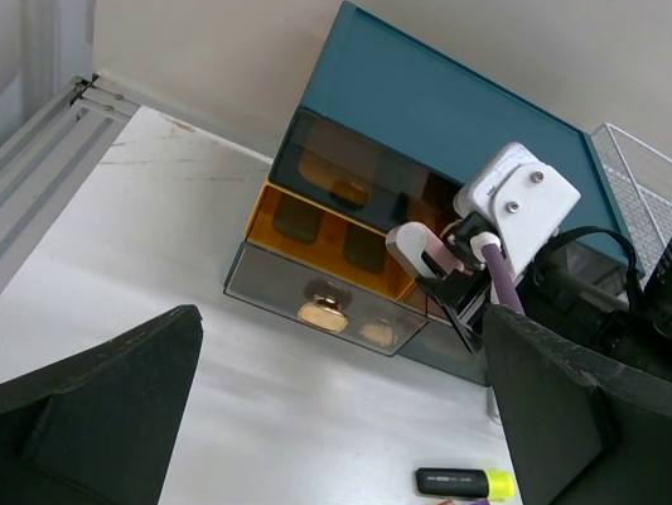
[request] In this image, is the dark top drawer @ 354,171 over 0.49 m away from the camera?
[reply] no
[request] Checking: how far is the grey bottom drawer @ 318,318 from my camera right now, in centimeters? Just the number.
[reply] 38.8
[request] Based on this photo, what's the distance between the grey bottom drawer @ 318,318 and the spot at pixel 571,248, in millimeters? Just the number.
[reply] 221
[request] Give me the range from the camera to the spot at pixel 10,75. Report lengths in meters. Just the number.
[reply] 0.644
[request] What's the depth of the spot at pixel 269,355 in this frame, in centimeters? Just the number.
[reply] 48.5
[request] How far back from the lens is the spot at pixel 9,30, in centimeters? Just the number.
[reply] 60.9
